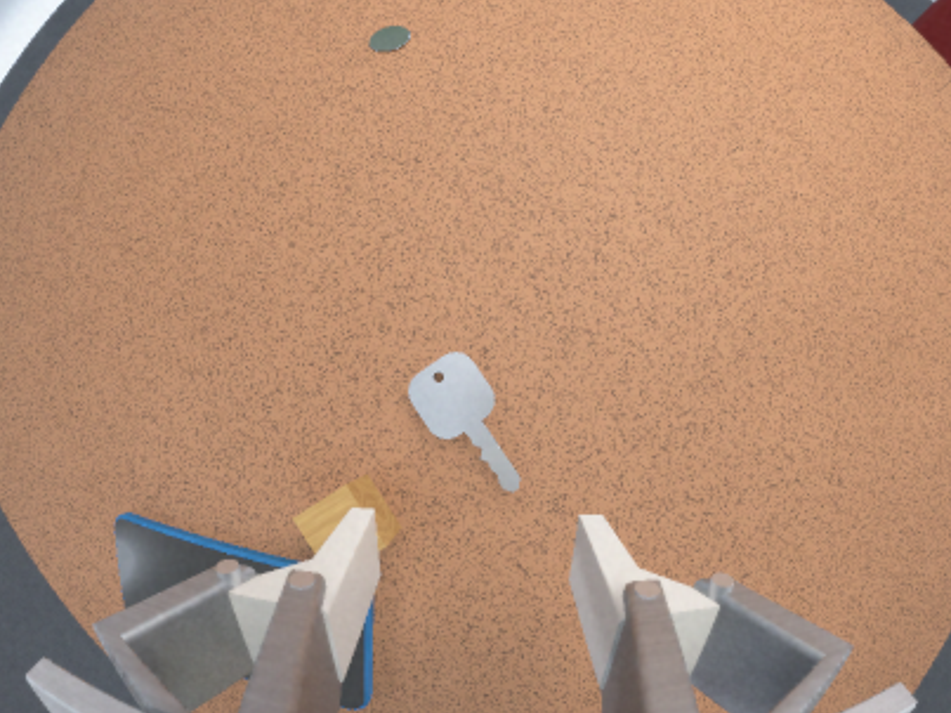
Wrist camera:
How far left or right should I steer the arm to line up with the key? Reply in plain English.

Measured left/right from the fingertips, the key sits 0.6 cm left.

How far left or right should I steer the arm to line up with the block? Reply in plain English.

Measured left/right from the fingertips, the block sits 4.7 cm left.

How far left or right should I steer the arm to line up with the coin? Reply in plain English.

Measured left/right from the fingertips, the coin sits 4.6 cm left.

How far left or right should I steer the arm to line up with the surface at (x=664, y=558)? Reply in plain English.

Measured left/right from the fingertips, the surface at (x=664, y=558) sits 7.6 cm right.

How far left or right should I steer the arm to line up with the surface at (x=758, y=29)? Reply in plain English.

Measured left/right from the fingertips, the surface at (x=758, y=29) sits 17.6 cm right.

